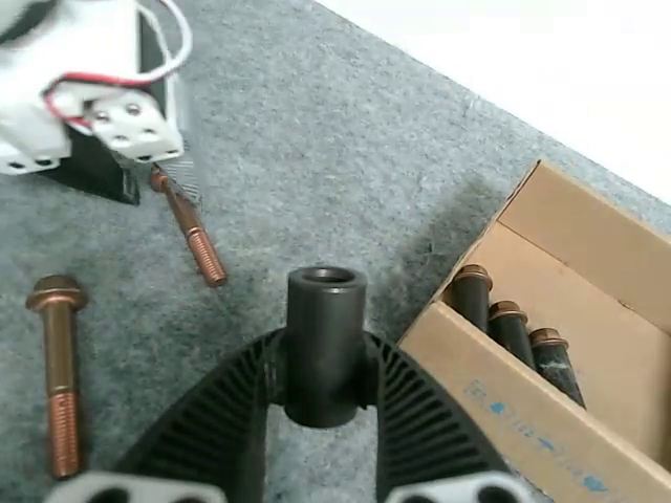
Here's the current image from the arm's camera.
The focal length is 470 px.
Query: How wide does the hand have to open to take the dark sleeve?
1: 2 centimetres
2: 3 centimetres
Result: 1
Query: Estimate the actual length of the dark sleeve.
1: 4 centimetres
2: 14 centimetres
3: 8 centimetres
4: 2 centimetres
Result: 1
